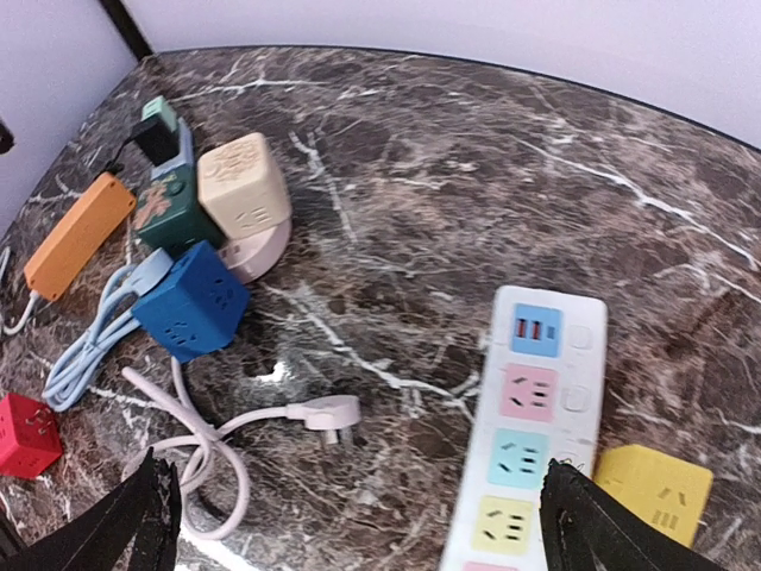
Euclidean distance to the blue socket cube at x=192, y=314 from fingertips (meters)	0.204
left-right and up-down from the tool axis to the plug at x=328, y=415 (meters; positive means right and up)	(-0.026, -0.091)
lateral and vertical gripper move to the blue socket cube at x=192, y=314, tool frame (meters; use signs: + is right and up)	(-0.120, -0.040)
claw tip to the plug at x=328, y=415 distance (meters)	0.157
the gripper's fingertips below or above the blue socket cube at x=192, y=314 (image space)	below
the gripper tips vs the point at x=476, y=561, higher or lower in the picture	higher
